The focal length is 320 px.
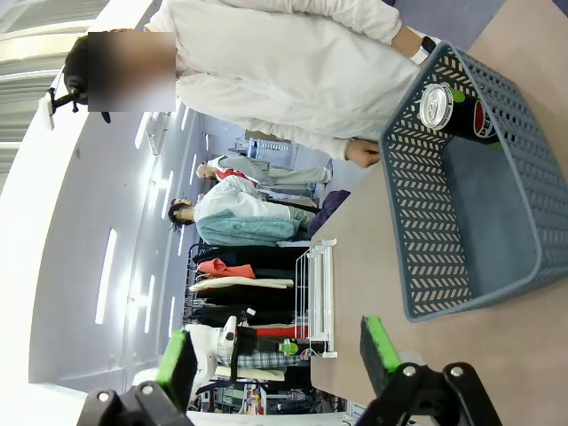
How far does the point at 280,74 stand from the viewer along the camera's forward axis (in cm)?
65.7

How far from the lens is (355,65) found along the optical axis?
62.0 cm

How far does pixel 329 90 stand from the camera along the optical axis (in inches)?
26.39
